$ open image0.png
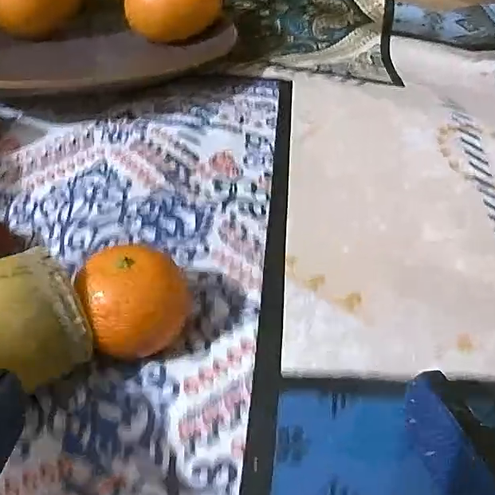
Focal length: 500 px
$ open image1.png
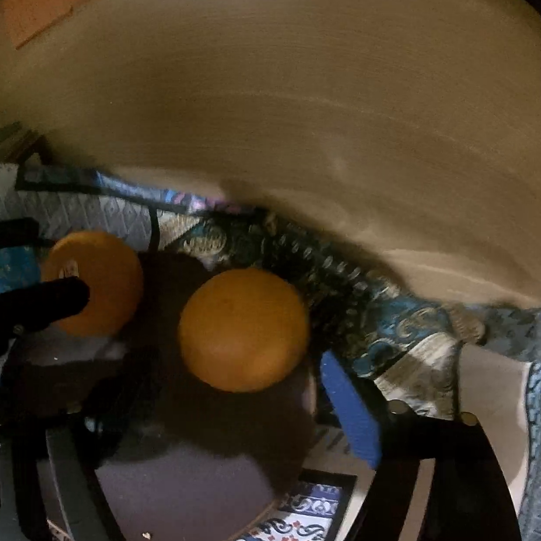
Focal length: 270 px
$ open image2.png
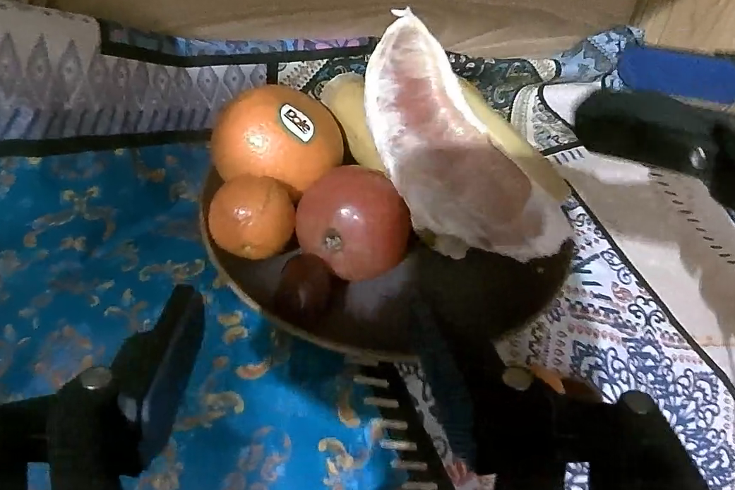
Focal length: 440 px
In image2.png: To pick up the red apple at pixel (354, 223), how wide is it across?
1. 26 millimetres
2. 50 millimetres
2.
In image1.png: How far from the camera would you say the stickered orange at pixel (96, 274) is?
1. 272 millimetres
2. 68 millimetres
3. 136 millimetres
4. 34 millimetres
3.
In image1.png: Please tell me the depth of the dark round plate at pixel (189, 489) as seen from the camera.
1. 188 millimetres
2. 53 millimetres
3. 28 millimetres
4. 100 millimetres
4.
